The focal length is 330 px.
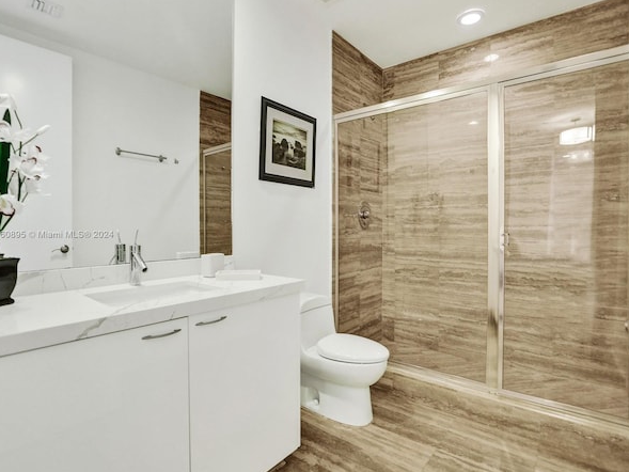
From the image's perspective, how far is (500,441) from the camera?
1.71 metres

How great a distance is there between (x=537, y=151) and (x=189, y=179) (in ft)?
6.36

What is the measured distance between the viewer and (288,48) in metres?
2.07

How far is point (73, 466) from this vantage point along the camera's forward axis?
2.82ft

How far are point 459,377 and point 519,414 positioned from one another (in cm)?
37

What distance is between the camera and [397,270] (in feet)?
8.08

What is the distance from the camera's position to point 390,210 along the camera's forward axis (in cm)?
251

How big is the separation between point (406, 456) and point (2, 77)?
2.20 metres

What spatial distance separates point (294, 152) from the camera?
2.13 m

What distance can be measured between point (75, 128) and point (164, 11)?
0.76 m

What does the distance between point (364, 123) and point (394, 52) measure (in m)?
0.74

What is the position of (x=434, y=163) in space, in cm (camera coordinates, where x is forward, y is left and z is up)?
(231, -84, 50)

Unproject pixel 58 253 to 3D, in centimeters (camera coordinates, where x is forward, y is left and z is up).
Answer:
(122, 93, -6)

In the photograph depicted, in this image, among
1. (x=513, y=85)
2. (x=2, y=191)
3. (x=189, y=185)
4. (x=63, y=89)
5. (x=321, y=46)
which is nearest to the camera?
(x=2, y=191)

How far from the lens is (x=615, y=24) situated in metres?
2.03

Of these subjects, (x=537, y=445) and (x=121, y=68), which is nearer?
(x=121, y=68)

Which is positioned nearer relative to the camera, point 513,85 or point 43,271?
point 43,271

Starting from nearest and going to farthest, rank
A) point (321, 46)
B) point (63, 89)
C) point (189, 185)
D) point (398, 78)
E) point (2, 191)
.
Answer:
point (2, 191)
point (63, 89)
point (189, 185)
point (321, 46)
point (398, 78)

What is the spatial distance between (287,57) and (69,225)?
154 cm

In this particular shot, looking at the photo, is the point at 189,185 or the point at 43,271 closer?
the point at 43,271

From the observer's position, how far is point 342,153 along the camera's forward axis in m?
2.50

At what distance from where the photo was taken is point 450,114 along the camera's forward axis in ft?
7.23

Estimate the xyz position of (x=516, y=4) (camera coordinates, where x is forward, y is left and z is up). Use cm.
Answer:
(210, -129, 148)
